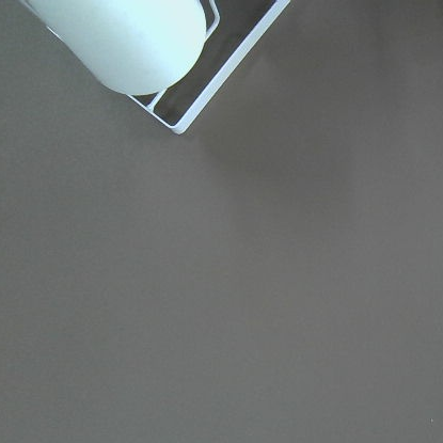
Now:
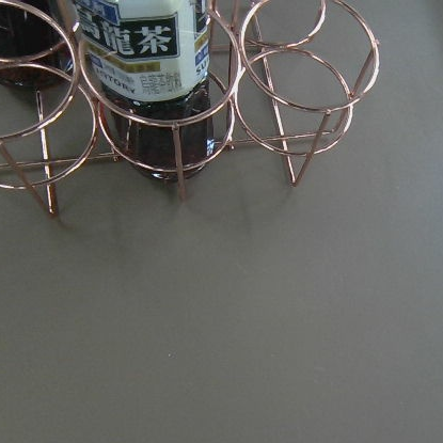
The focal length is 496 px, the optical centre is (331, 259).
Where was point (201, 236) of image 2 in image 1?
out of view
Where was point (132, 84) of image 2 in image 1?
out of view
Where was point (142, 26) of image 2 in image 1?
out of view
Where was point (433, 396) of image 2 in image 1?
out of view
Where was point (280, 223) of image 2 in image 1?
out of view
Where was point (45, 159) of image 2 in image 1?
out of view
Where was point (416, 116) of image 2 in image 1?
out of view
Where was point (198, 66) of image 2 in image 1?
out of view
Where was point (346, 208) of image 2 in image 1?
out of view
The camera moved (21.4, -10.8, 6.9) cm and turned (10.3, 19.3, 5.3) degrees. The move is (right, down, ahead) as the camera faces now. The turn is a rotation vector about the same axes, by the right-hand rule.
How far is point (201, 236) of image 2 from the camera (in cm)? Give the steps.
In image 1: out of view, so can't triangulate
Depth ≈ 37.4 cm
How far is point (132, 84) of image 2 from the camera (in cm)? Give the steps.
In image 1: out of view, so can't triangulate
Depth ≈ 26.2 cm
